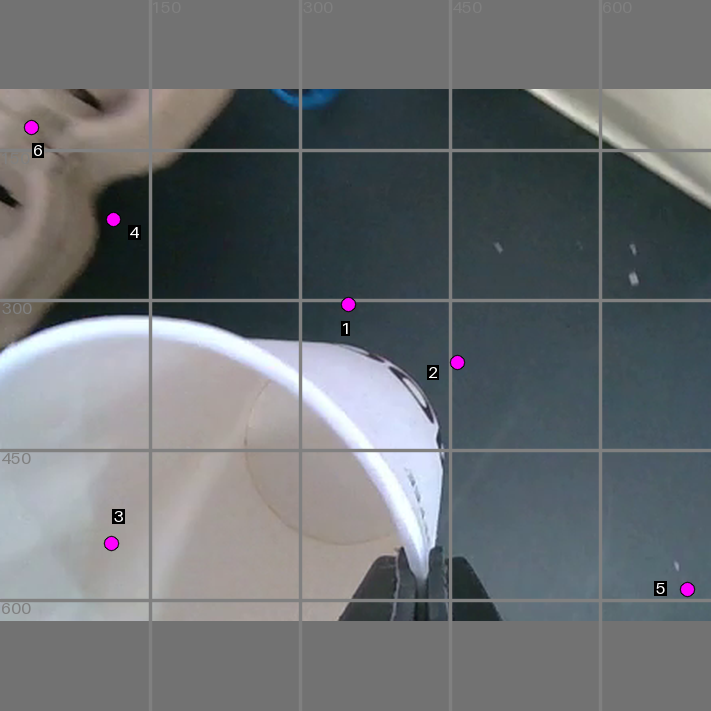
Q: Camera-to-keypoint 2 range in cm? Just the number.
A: 34.3
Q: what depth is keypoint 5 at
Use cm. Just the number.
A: 32.9
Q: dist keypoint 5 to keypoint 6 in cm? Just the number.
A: 39.2
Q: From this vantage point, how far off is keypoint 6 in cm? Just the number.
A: 27.2
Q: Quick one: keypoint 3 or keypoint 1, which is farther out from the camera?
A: keypoint 1
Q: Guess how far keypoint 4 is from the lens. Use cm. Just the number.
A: 35.1
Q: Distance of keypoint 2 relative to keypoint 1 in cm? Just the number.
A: 6.7
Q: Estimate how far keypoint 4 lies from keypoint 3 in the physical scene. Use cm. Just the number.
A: 25.2
